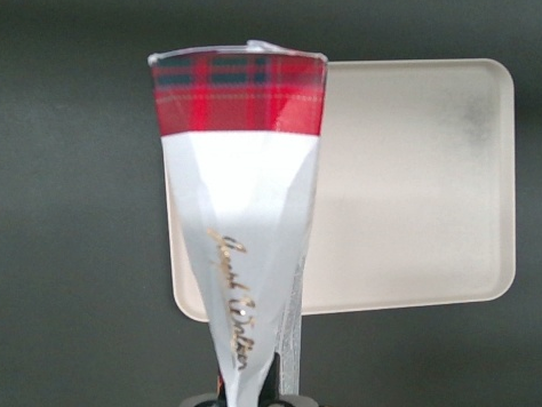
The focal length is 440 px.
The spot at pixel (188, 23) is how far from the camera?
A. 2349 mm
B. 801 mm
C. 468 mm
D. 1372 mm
C.
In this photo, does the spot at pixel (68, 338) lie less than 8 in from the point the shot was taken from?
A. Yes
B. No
B.
